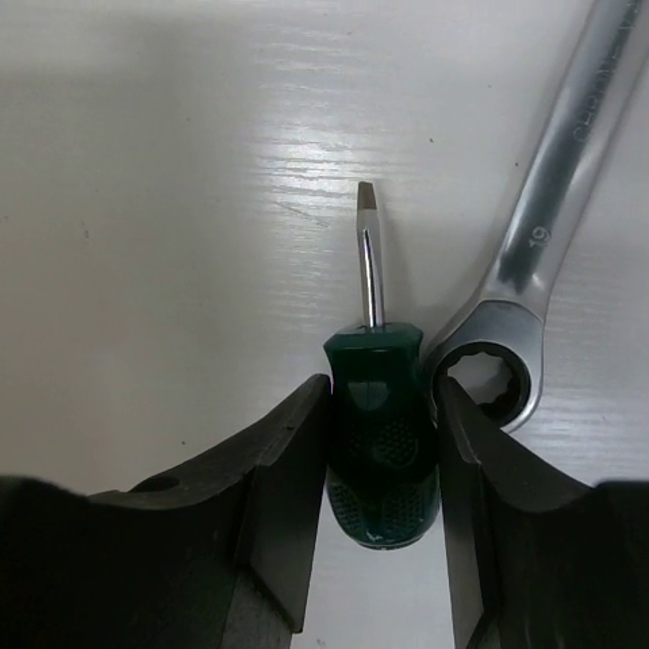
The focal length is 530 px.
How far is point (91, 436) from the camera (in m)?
0.175
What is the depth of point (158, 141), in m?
0.147
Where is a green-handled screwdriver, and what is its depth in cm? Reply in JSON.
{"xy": [381, 486], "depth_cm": 13.9}
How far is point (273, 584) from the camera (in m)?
0.086
